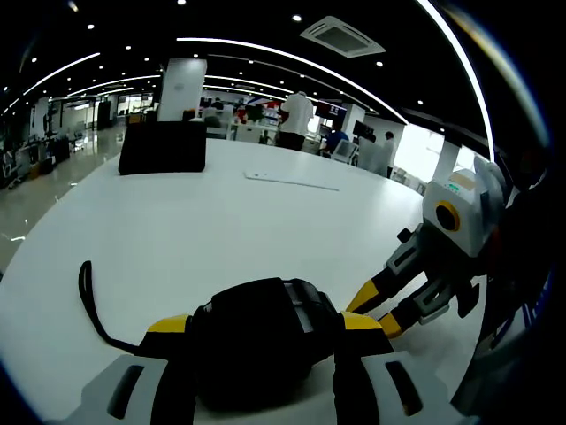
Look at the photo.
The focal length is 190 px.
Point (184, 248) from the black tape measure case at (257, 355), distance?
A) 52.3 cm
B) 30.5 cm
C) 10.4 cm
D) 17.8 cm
D)
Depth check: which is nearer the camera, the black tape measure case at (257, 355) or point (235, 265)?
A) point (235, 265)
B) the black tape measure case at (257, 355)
B)
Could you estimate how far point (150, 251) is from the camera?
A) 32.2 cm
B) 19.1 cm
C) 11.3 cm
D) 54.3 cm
B)
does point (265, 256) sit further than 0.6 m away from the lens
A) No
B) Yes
A)
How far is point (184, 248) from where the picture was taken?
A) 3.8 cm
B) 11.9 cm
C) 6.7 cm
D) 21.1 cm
D)
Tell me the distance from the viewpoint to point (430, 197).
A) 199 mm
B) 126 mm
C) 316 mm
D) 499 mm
B)
